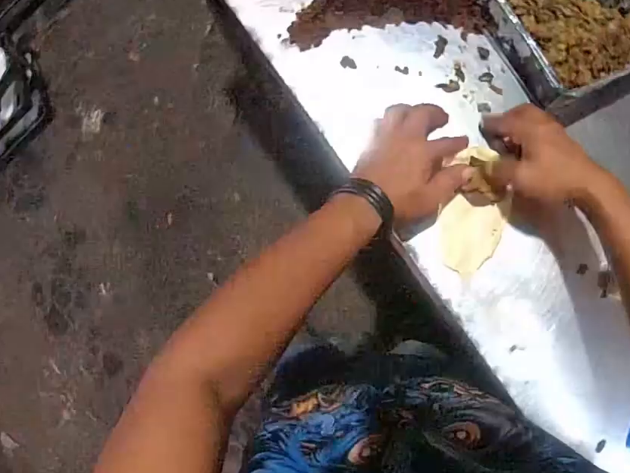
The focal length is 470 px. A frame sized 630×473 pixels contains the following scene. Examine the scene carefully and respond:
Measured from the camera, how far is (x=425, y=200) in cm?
42.2

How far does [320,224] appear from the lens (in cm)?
35.1

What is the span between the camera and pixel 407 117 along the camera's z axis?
0.44m

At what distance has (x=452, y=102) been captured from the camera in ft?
1.57

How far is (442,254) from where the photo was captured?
0.47m

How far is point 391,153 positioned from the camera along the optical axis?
420 millimetres

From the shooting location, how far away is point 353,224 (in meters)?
0.37

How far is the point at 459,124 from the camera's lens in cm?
47.2

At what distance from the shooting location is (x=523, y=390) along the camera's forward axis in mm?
447
